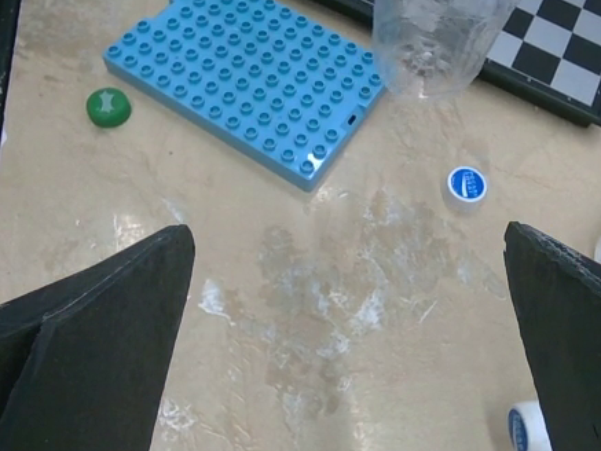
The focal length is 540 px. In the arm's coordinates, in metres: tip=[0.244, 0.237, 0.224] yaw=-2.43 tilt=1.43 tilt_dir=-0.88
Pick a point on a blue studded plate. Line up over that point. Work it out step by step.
Blue studded plate: at (275, 84)
Where the gripper would land: (306, 382)
Error right in the image ≈ -0.034 m
Error up in the image ≈ 0.207 m
Image right, in the arm's axes = (cos(yaw), sin(yaw)) = (cos(-2.43), sin(-2.43)) = (-0.757, -0.653)
Image up, in the arm's axes = (-sin(yaw), cos(yaw)) = (0.653, -0.757)
Move = error right × image right + error up × image up = -0.034 × (-0.757, -0.653) + 0.207 × (0.653, -0.757) = (0.161, -0.134) m
Target = tip + move = (0.244, 0.237) + (0.161, -0.134) = (0.405, 0.103) m
Distance to move = √(0.161² + (-0.134)²) = 0.209 m
Lined up before moving (within 0.02 m)? 0.209 ≥ 0.02, so no
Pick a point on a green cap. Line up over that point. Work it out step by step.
Green cap: at (107, 102)
Where the gripper would land: (306, 382)
Error right in the image ≈ -0.153 m
Error up in the image ≈ 0.184 m
Image right, in the arm's axes = (cos(yaw), sin(yaw)) = (cos(-2.43), sin(-2.43)) = (-0.757, -0.653)
Image up, in the arm's axes = (-sin(yaw), cos(yaw)) = (0.653, -0.757)
Move = error right × image right + error up × image up = -0.153 × (-0.757, -0.653) + 0.184 × (0.653, -0.757) = (0.236, -0.039) m
Target = tip + move = (0.244, 0.237) + (0.236, -0.039) = (0.480, 0.198) m
Distance to move = √(0.236² + (-0.039)²) = 0.239 m
Lined up before moving (within 0.02 m)? 0.239 ≥ 0.02, so no
